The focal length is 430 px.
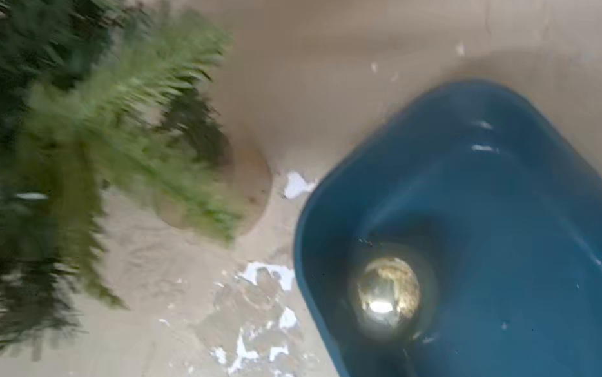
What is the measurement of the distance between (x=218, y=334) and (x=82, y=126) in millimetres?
218

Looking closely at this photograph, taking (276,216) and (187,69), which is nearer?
(187,69)

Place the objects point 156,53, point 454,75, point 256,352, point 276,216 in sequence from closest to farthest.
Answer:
point 156,53, point 454,75, point 256,352, point 276,216

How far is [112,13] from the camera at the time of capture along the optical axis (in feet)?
0.627

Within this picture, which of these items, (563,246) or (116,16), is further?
(563,246)

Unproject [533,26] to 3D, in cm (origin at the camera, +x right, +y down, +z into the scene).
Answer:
(17.1, -11.1, 29.3)

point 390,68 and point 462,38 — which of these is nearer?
point 462,38

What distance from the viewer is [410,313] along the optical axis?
249 millimetres

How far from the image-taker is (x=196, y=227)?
129 mm

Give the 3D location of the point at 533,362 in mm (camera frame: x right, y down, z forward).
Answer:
(139, 97, 238)

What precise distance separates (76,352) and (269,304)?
202 millimetres

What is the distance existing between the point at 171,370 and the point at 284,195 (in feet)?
0.520

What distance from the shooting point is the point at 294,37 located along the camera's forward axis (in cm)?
40.6

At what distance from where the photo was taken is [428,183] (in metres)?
0.298

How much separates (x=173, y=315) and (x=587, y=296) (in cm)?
31.9

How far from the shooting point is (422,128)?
0.268m

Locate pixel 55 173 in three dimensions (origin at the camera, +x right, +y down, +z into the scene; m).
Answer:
(-0.093, -0.005, 0.193)

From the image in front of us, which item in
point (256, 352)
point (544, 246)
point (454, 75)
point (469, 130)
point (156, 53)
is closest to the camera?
point (156, 53)

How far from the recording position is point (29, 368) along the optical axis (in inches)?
18.14

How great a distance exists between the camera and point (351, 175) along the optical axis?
10.71 inches

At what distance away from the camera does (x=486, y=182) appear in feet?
0.910

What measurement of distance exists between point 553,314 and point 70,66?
0.899 ft

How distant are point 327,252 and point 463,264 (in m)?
0.090
